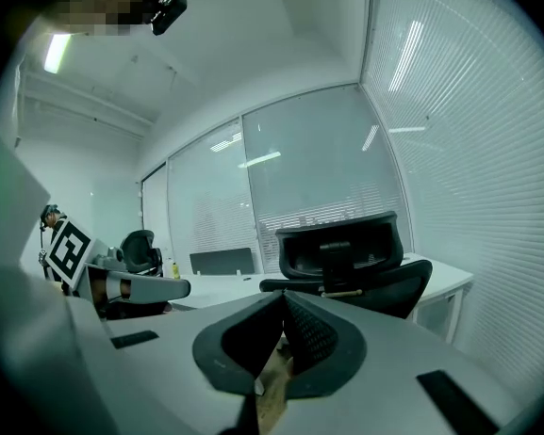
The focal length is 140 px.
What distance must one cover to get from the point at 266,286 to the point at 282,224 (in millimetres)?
782

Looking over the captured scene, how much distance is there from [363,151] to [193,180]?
1.761 meters

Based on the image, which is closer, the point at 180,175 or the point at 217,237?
the point at 217,237

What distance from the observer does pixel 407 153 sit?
69.1 cm

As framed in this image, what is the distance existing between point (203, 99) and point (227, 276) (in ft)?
7.755

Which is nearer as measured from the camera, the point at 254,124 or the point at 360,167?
the point at 360,167

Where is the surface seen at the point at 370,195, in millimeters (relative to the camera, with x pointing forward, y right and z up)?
(943, 747, 174)

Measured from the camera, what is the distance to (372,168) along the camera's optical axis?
93.6cm

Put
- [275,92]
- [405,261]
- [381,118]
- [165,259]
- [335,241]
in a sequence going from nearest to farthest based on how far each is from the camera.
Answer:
[335,241], [405,261], [381,118], [275,92], [165,259]

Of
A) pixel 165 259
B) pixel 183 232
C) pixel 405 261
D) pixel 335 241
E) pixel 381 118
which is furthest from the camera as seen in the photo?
pixel 165 259

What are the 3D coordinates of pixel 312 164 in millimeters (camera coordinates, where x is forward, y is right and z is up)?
(1101, 329, 440)

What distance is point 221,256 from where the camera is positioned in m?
1.335

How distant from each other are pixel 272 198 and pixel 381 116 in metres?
1.194

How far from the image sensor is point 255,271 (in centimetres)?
122.7

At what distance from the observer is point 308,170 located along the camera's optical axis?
110.9cm

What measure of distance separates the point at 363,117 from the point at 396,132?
352 millimetres

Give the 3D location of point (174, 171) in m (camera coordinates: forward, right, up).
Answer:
(1.708, -1.325, 0.621)

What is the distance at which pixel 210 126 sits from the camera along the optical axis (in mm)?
1500

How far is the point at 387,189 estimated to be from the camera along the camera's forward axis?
89.3cm

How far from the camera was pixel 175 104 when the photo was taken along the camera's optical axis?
1.870m

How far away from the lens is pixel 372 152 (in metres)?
0.936

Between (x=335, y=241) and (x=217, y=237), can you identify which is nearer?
(x=335, y=241)

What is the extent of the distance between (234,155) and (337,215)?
3.672 ft
